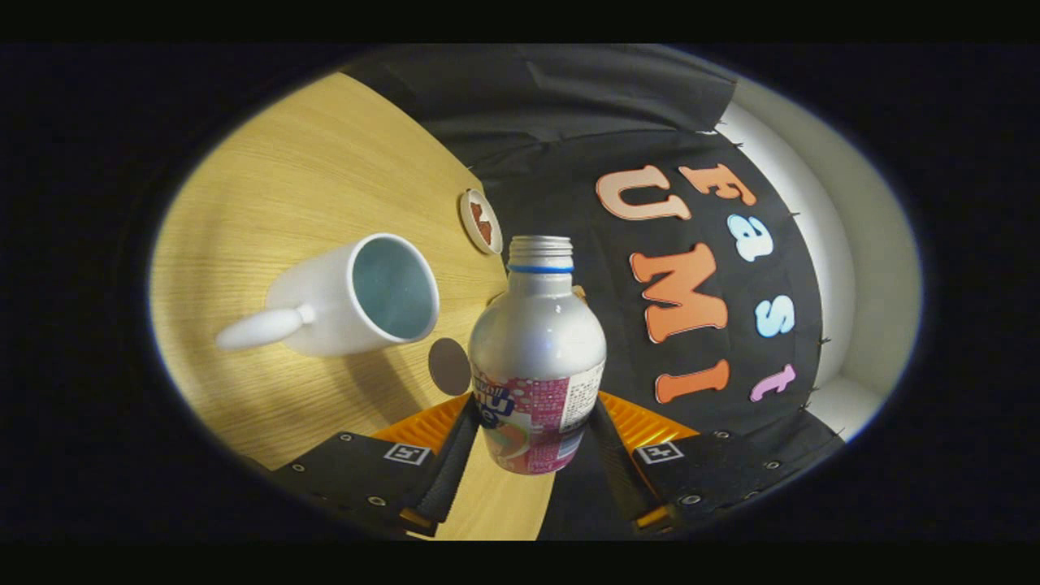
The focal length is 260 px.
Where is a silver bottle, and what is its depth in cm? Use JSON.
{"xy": [536, 340], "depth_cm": 10.1}
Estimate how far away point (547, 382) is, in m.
0.10
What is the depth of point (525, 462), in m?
0.12
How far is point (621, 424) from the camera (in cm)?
10.3
